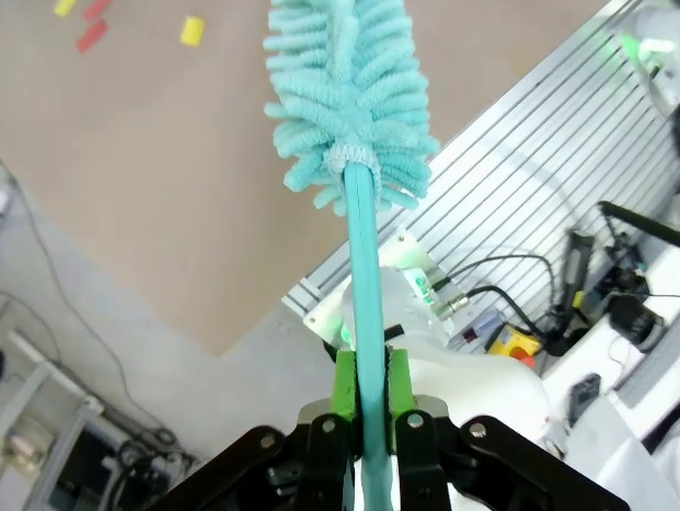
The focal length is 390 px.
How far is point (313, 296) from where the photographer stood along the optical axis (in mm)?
693

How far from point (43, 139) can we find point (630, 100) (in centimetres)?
101.9

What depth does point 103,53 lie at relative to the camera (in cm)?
38.9

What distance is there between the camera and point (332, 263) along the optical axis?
0.68 metres

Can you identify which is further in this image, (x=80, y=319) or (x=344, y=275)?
(x=80, y=319)

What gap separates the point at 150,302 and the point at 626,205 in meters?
0.92

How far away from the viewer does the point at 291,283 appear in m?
0.52

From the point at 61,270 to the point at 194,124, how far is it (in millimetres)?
1369

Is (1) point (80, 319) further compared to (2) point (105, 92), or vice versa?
(1) point (80, 319)

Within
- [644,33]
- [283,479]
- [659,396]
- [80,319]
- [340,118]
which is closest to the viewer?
[283,479]

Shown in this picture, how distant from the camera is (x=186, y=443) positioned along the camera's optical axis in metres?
1.75

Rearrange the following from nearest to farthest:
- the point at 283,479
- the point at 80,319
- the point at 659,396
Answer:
1. the point at 283,479
2. the point at 659,396
3. the point at 80,319

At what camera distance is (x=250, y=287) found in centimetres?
51.5

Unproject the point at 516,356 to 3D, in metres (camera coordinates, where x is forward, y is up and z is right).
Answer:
(0.717, -0.200, 0.350)

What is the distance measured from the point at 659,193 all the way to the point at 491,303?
501mm

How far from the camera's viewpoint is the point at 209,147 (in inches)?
17.67

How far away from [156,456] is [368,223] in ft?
6.62

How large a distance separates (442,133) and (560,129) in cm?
32.1

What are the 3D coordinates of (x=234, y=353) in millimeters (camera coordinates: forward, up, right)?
(1578, -405, -440)

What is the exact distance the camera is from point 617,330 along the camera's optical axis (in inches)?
24.95

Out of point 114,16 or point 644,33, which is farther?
point 644,33

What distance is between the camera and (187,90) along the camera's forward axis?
0.42 metres

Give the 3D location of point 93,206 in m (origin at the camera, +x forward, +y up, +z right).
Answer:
(0.454, 0.067, -0.326)
